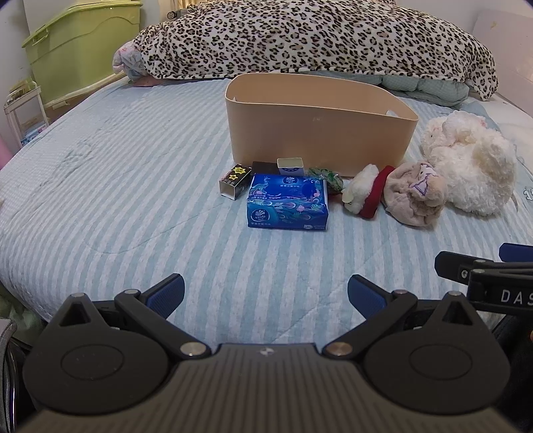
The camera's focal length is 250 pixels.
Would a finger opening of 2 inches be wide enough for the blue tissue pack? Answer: No
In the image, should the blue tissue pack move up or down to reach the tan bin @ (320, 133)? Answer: up
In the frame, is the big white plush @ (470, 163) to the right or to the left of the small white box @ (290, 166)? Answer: right
